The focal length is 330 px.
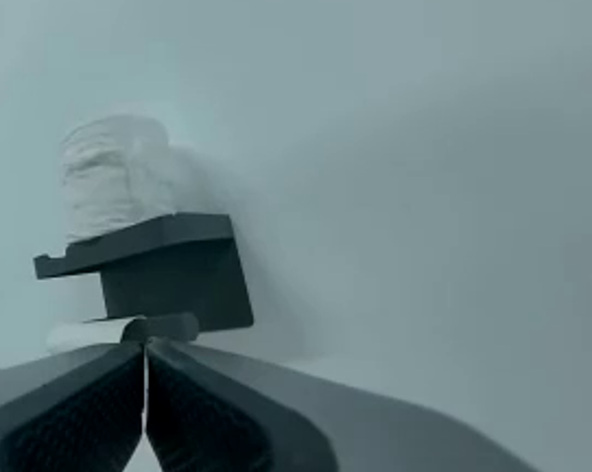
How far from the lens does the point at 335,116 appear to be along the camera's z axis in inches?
10.65

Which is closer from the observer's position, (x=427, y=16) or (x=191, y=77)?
(x=427, y=16)

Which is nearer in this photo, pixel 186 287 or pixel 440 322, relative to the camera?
pixel 440 322

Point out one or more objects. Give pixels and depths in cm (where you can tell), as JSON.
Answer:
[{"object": "holder", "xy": [151, 263]}, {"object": "full roll", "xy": [114, 173], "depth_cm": 21.7}]

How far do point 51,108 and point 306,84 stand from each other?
35.5 centimetres

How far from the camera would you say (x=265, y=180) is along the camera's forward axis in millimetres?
286

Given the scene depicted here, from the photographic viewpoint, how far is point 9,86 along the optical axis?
37.3cm

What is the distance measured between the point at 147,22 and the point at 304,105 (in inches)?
8.66

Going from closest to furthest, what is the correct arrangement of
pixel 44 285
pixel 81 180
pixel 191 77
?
pixel 81 180 < pixel 191 77 < pixel 44 285

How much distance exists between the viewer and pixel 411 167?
261mm

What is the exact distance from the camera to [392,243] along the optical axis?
0.266m

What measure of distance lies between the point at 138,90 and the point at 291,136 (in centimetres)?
18.4

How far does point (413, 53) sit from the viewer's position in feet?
0.834

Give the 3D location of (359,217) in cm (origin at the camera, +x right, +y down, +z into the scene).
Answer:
(4.8, -1.4, 27.1)

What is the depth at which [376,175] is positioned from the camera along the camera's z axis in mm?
266

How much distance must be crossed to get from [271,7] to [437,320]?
0.968ft

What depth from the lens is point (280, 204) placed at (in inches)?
11.16

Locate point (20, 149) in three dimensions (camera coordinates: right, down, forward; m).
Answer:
(-0.403, -0.122, 0.364)
